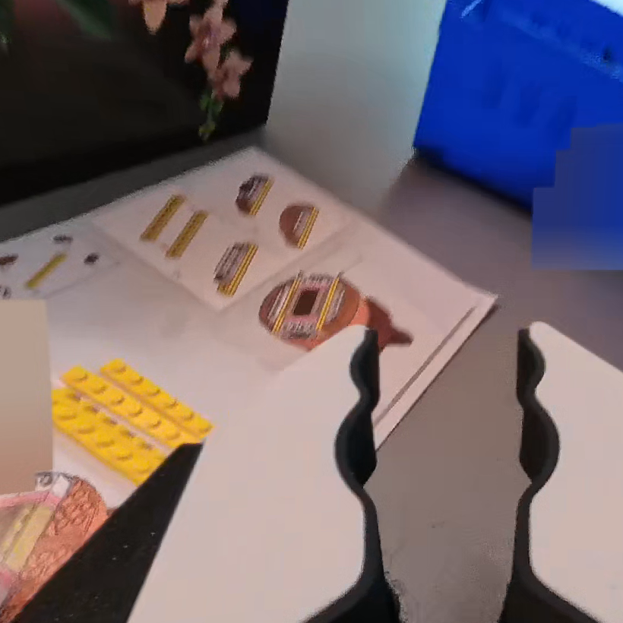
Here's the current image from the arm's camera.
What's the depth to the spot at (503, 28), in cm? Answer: 35.9 centimeters
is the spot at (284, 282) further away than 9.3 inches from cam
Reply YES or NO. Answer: YES
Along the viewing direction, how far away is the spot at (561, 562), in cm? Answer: 6.6 centimeters
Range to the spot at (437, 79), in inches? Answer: 15.6 inches
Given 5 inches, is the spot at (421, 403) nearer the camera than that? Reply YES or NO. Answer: NO
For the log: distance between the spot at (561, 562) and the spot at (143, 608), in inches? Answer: 1.9 inches
